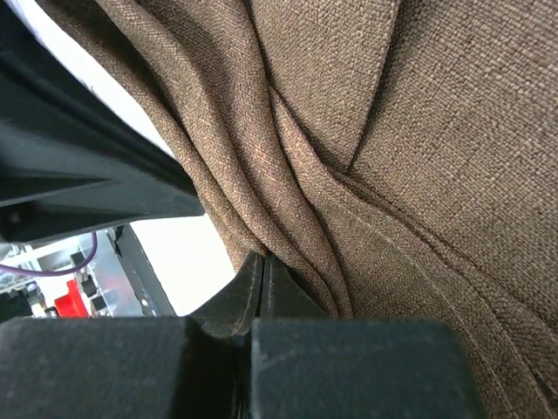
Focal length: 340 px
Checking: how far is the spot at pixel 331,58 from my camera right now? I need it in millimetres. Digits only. 93
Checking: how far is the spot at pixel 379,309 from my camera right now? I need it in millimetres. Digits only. 118
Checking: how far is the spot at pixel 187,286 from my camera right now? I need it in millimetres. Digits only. 283
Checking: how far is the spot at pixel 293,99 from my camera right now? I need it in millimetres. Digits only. 113
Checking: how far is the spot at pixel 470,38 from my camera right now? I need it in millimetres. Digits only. 70
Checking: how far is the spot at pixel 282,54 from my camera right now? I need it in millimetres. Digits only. 108
